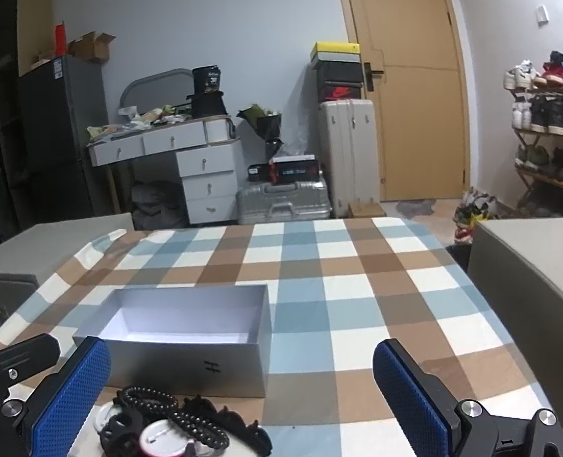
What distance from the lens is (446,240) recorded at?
5.019ft

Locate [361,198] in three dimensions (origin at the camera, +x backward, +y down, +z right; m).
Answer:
(-1.772, -0.176, 0.460)

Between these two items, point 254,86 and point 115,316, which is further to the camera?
point 254,86

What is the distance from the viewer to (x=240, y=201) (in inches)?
63.57

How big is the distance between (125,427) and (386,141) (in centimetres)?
230.9

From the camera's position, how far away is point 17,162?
1.831 meters

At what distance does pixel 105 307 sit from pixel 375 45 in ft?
7.631

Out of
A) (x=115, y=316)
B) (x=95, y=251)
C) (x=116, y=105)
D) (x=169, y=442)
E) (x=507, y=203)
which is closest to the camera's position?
(x=169, y=442)

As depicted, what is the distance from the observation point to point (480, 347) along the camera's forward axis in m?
0.267

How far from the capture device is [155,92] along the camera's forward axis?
1.990 m

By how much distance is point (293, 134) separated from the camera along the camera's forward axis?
7.094 ft

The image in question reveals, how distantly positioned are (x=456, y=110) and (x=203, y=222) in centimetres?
204.5

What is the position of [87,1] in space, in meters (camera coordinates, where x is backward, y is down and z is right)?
(-1.737, -1.957, -1.518)

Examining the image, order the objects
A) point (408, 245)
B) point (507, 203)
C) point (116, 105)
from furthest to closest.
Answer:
point (116, 105), point (507, 203), point (408, 245)

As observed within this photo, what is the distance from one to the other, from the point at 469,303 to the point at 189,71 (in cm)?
218.5

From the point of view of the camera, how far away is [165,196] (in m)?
2.033

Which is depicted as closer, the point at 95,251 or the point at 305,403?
the point at 305,403

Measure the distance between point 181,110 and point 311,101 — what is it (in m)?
0.885

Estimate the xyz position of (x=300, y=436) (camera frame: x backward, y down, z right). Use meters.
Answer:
(-0.206, 0.160, 0.020)

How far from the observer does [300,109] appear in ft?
6.904

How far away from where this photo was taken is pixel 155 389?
9.87 inches

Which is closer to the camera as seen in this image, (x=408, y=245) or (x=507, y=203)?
(x=408, y=245)

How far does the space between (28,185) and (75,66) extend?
103.9cm
